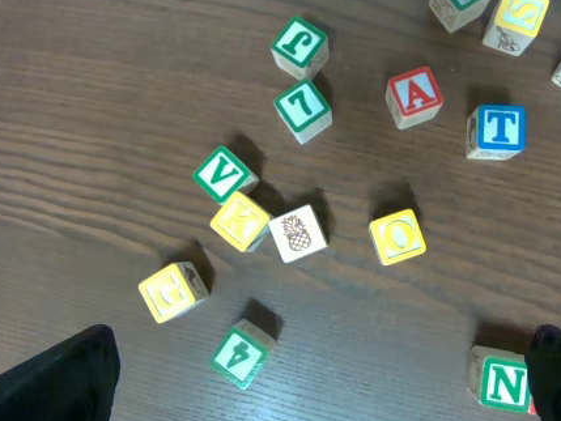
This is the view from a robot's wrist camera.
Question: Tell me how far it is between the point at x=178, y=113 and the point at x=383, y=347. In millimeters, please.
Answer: I'd say 231 mm.

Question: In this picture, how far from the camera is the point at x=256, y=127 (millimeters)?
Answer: Roughly 323 mm.

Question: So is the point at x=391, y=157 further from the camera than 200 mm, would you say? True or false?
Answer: True.

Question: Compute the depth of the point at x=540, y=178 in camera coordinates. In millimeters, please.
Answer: Around 285 mm.

